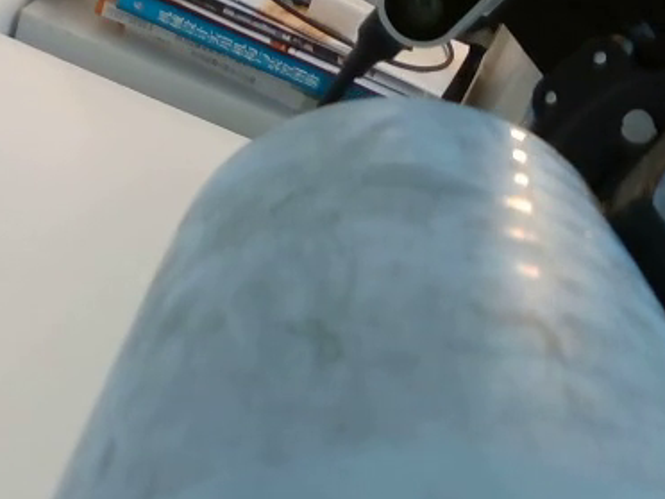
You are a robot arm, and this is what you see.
What distance is point (138, 118) from the camera at? Use a full sentence.

Measured from the camera, point (138, 118) is 88.3 centimeters away.

Estimate how far from the lens point (33, 433) is. Use a full sentence.

Point (33, 433) lies at roughly 52.5 centimeters from the camera.

the depth at point (108, 181)? Use a full sentence.

Measured from the camera, point (108, 181) is 77.6 centimeters away.

